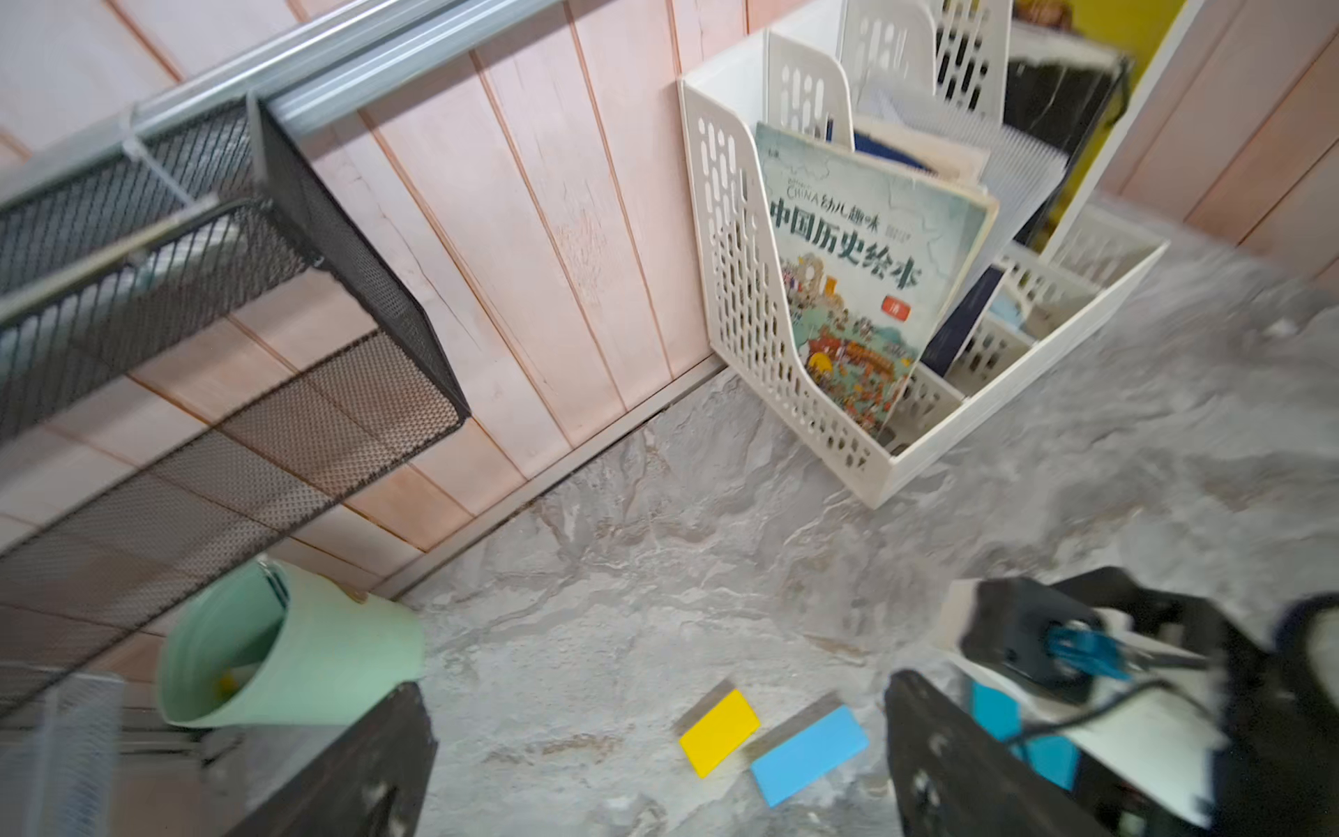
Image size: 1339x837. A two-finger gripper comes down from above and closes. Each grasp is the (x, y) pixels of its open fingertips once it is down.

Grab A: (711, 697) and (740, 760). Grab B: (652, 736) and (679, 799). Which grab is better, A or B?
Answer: A

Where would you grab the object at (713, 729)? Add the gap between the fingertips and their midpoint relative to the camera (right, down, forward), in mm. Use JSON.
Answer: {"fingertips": [[702, 700], [741, 766]], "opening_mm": 51, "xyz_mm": [51, 228, 375]}

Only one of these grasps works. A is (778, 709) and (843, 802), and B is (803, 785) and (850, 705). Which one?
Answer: A

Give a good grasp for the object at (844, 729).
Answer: [[791, 718], [829, 791]]

